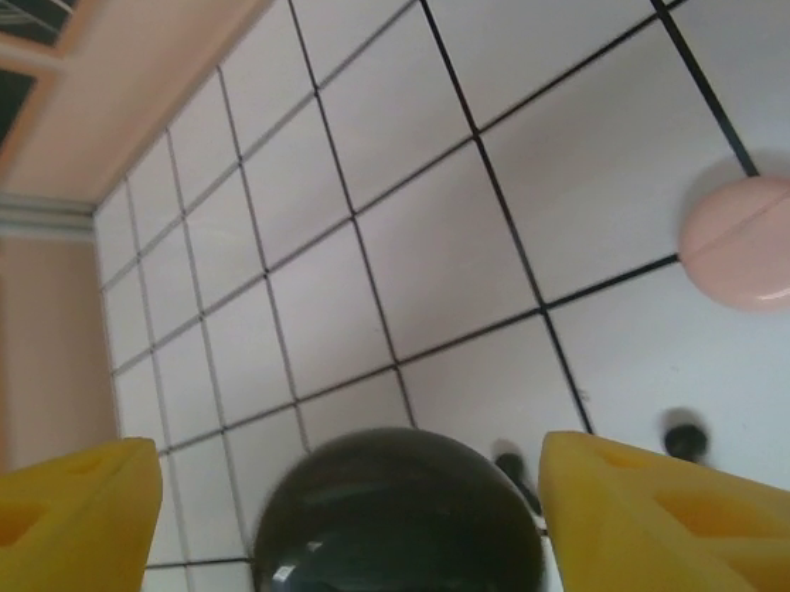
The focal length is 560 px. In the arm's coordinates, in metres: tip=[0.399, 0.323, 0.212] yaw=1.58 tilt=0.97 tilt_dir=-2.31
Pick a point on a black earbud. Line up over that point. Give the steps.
Black earbud: pixel (684, 439)
Where the gripper would land: (348, 464)
Error right in the picture ≈ -0.007 m (measured in the arm's xy plane; from this camera angle, the point appears right of the landing spot)
Error up in the picture ≈ -0.025 m (measured in the arm's xy plane; from this camera angle, the point appears above the landing spot)
Picture right, in the arm's axes = (cos(yaw), sin(yaw)) = (cos(1.58), sin(1.58)) = (-0.009, 1.000)
Picture up, in the arm's axes = (-sin(yaw), cos(yaw)) = (-1.000, -0.009)
Move = error right × picture right + error up × picture up = -0.007 × (-0.009, 1.000) + (-0.025) × (-1.000, -0.009) = (0.025, -0.007) m
New position = tip + move = (0.399, 0.323) + (0.025, -0.007) = (0.424, 0.316) m
Length of the move = √(0.025² + (-0.007)²) = 0.026 m
Lined up before the move (within 0.02 m)? 0.026 ≥ 0.02, so no
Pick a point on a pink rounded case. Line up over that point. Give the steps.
Pink rounded case: pixel (738, 241)
Where the gripper would land: (348, 464)
Error right in the picture ≈ 0.021 m
Error up in the picture ≈ 0.051 m
Picture right, in the arm's axes = (cos(yaw), sin(yaw)) = (cos(1.58), sin(1.58)) = (-0.009, 1.000)
Picture up, in the arm's axes = (-sin(yaw), cos(yaw)) = (-1.000, -0.009)
Move = error right × picture right + error up × picture up = 0.021 × (-0.009, 1.000) + 0.051 × (-1.000, -0.009) = (-0.051, 0.021) m
New position = tip + move = (0.399, 0.323) + (-0.051, 0.021) = (0.348, 0.344) m
Length of the move = √((-0.051)² + 0.021²) = 0.055 m
Lined up before the move (within 0.02 m)? 0.055 ≥ 0.02, so no
